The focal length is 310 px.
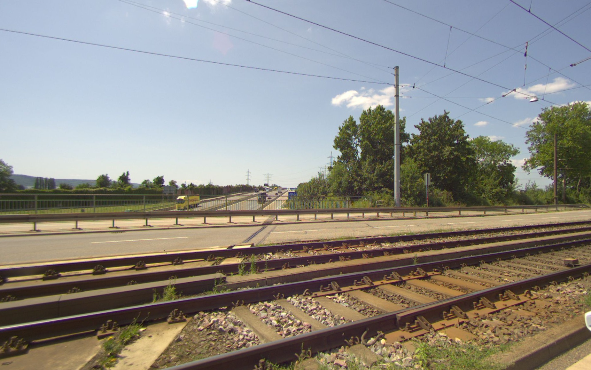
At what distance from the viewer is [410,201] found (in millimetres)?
29760

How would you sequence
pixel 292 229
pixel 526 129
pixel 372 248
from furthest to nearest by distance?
pixel 526 129 > pixel 292 229 > pixel 372 248

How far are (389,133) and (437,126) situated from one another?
7738mm

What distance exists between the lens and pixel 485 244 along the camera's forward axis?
28.6 ft

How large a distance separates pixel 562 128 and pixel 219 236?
64.4 metres

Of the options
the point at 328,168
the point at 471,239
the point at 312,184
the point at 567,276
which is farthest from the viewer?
the point at 328,168

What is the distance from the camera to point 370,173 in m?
30.5

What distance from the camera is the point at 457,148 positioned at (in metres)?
34.8

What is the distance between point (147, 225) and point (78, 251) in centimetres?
627

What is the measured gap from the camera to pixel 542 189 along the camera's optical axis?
54.5 metres

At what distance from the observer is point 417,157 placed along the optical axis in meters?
35.8

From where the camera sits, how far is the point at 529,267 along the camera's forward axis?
6.72m

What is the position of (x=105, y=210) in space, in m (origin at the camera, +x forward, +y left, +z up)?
(16.51, 9.97, -1.29)

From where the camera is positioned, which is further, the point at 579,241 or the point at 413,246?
the point at 579,241

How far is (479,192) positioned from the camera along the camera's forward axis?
4005cm

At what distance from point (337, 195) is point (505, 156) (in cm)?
2862

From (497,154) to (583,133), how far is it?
69.5ft

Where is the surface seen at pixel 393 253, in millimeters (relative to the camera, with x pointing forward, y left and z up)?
(7657, -2404, -1598)

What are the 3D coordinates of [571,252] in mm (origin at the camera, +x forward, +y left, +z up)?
(8490, -7472, -1738)

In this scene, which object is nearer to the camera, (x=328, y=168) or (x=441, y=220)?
(x=441, y=220)

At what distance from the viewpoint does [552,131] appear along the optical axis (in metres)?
54.4

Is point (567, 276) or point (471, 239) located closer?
point (567, 276)

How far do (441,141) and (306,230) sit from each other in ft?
92.6
